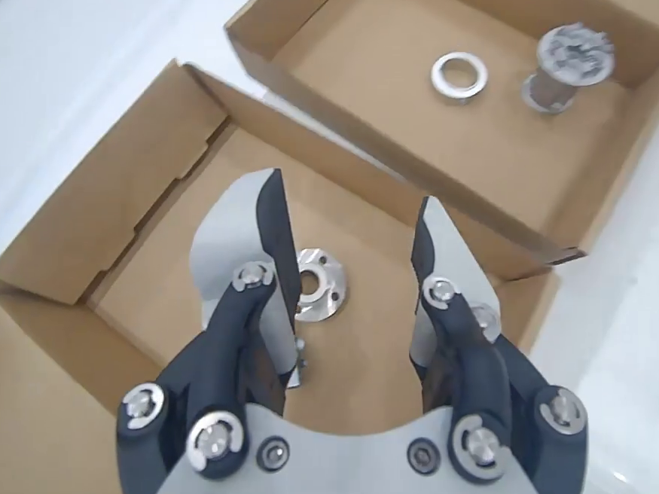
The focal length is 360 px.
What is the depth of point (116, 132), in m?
0.273
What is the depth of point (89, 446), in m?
0.227
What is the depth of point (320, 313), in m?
0.274
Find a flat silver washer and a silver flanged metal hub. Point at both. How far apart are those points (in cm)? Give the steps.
Flat silver washer: at (458, 77), depth ≈ 34.0 cm
Silver flanged metal hub: at (321, 286), depth ≈ 27.6 cm
Gap across the image ≈ 22.4 cm
Depth gap = 34.0 − 27.6 = 6.4 cm
Straight-line distance = √(gap across the image² + depth gap²) = √(22.4² + 6.4²) = 23.3 cm
